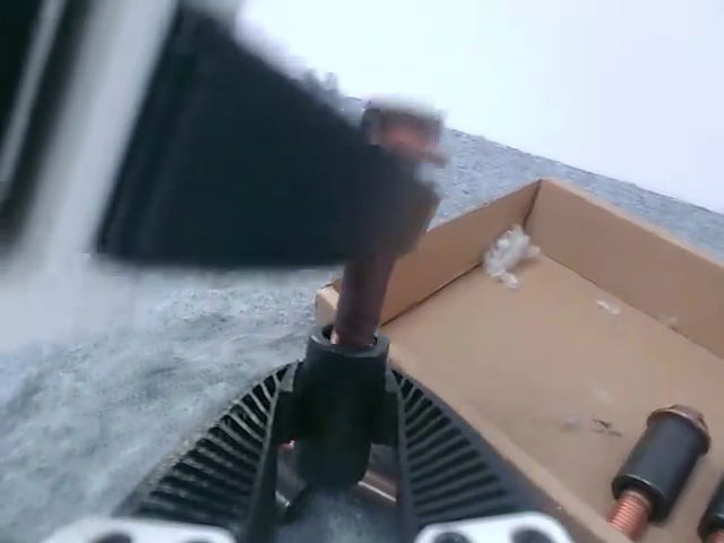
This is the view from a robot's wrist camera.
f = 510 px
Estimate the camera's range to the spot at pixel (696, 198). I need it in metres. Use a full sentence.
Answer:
The spot at pixel (696, 198) lies at roughly 0.380 m from the camera.
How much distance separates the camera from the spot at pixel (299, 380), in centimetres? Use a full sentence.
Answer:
From where the picture was taken, the spot at pixel (299, 380) is about 11.5 cm away.
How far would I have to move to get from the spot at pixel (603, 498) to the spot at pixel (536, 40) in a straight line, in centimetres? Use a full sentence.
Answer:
As the crow flies, the spot at pixel (603, 498) to the spot at pixel (536, 40) is 33.7 cm.
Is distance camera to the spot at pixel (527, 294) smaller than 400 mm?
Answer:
yep
